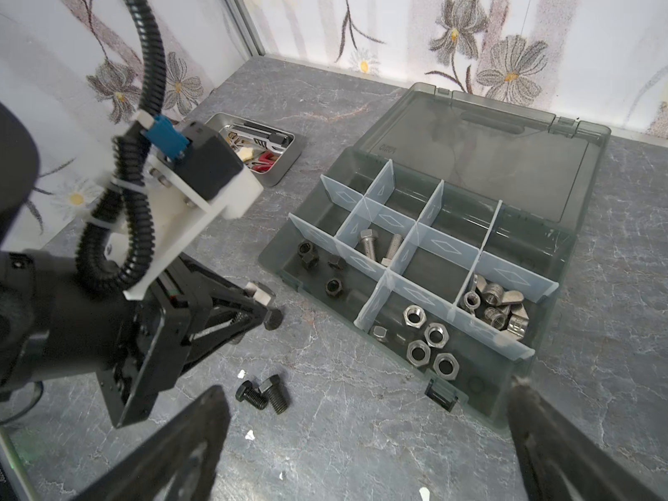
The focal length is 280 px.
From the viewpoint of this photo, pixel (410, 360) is 28.4 centimeters away.
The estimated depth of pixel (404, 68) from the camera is 52.5 centimeters.
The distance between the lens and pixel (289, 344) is 34.4 centimeters.
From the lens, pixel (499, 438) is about 24.7 centimeters away.
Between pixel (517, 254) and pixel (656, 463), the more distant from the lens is pixel (517, 254).
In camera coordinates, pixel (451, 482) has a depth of 24.5 centimeters.
